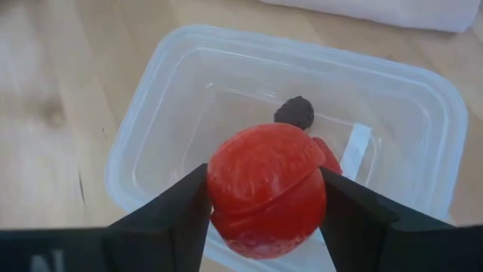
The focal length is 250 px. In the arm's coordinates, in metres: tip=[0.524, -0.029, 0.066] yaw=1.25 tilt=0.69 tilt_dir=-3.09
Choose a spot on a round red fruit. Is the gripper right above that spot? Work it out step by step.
Round red fruit: pixel (266, 188)
Where the gripper would land: (267, 178)
Offset right in the picture ≈ 0.005 m
Offset up in the picture ≈ -0.007 m
Picture right, in the arm's axes = (cos(yaw), sin(yaw)) = (cos(1.25), sin(1.25)) = (0.315, 0.949)
Picture up, in the arm's axes = (-sin(yaw), cos(yaw)) = (-0.949, 0.315)
Move = offset right × picture right + offset up × picture up = 0.005 × (0.315, 0.949) + (-0.007) × (-0.949, 0.315) = (0.008, 0.003) m
Target = tip + move = (0.524, -0.029) + (0.008, 0.003) = (0.532, -0.026) m
Distance to move = √(0.008² + 0.003²) = 0.009 m
Lined up (within 0.02 m)? 0.009 < 0.02, so yes
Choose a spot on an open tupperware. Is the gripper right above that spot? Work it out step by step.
Open tupperware: pixel (189, 98)
Where the gripper would land: (267, 178)
Offset right in the picture ≈ -0.066 m
Offset up in the picture ≈ 0.065 m
Picture right, in the arm's axes = (cos(yaw), sin(yaw)) = (cos(1.25), sin(1.25)) = (0.315, 0.949)
Picture up, in the arm's axes = (-sin(yaw), cos(yaw)) = (-0.949, 0.315)
Move = offset right × picture right + offset up × picture up = -0.066 × (0.315, 0.949) + 0.065 × (-0.949, 0.315) = (-0.082, -0.042) m
Target = tip + move = (0.524, -0.029) + (-0.082, -0.042) = (0.442, -0.071) m
Distance to move = √((-0.082)² + (-0.042)²) = 0.092 m
Lined up (within 0.02 m)? 0.092 ≥ 0.02, so no
